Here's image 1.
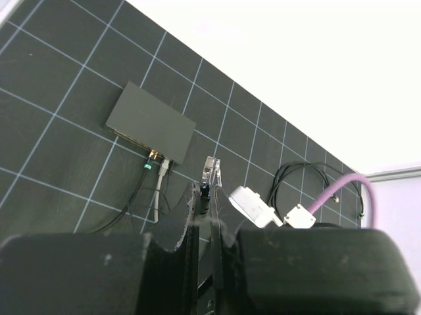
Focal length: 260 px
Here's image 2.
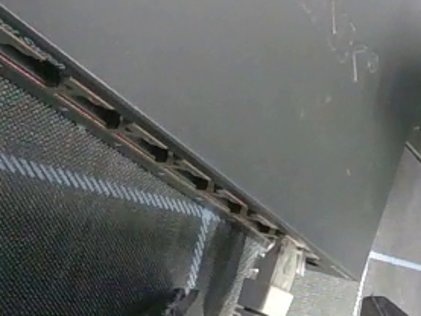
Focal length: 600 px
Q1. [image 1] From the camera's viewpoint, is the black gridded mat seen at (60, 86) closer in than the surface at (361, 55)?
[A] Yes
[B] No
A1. A

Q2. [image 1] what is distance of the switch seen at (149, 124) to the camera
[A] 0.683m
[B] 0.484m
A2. B

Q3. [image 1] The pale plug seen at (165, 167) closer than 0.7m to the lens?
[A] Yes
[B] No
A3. A

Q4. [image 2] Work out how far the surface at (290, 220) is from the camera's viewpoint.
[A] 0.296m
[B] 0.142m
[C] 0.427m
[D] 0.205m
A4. B

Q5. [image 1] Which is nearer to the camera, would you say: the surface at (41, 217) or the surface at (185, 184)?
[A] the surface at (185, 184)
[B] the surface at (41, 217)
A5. B

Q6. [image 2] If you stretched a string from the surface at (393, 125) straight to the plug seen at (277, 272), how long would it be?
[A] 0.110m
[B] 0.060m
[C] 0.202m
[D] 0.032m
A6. B

